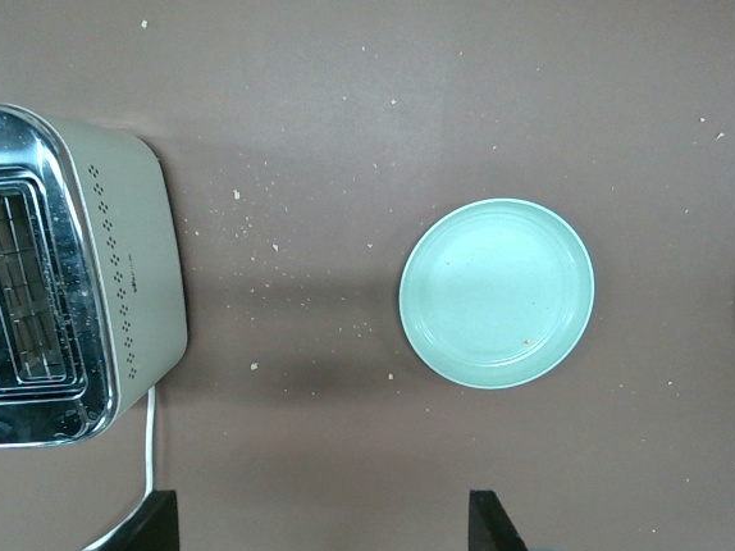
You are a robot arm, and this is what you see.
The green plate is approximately 200 mm in width.
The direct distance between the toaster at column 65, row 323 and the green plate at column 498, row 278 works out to 397 mm.
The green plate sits 521 mm from the camera.
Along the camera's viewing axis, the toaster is 352 mm out.
